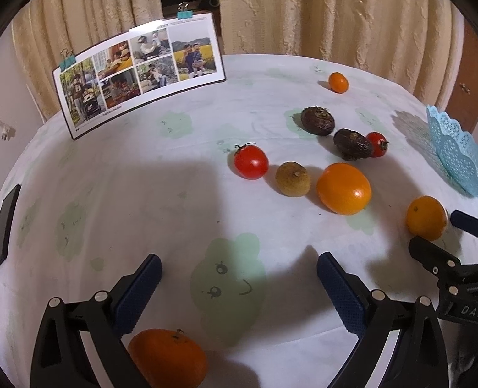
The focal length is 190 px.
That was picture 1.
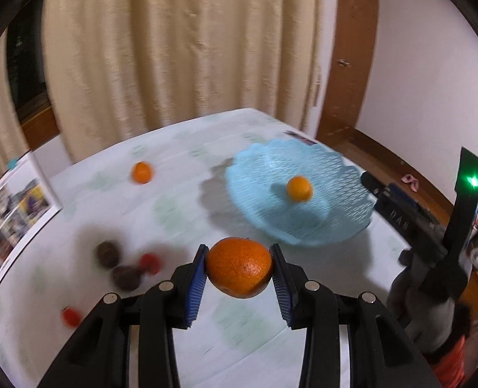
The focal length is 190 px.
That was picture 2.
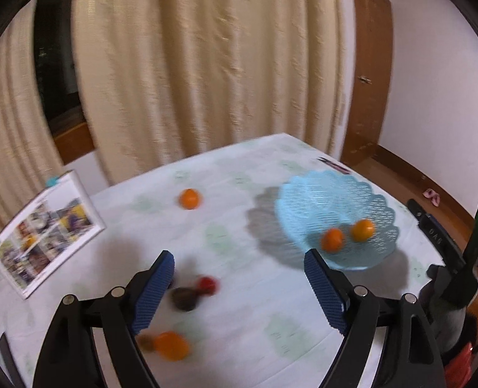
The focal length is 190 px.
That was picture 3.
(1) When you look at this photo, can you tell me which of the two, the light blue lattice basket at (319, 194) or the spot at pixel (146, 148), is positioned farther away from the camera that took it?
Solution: The spot at pixel (146, 148).
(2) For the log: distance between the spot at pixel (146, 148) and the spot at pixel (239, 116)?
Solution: 0.352 meters.
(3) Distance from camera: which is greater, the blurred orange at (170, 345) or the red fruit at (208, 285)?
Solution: The red fruit.
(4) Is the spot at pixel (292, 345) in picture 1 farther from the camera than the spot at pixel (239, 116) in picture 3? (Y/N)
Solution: N.
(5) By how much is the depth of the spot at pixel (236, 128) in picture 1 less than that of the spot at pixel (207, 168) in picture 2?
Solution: 0.152 meters.
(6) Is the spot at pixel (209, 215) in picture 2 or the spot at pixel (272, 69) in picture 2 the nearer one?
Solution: The spot at pixel (209, 215) in picture 2.
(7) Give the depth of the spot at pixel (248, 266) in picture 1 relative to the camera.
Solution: 0.111 meters.
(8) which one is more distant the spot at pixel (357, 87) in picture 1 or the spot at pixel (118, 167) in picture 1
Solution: The spot at pixel (357, 87) in picture 1.
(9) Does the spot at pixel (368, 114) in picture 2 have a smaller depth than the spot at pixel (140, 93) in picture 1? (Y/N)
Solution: N.
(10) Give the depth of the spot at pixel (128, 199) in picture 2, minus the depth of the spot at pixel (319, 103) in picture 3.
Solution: -0.549 meters.
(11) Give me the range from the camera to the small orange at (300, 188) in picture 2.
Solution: 0.276 meters.
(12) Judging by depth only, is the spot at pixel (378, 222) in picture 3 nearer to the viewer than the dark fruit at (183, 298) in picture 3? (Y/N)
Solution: N.
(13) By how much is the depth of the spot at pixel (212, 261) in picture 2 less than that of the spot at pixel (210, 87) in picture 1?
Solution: 0.190 meters.
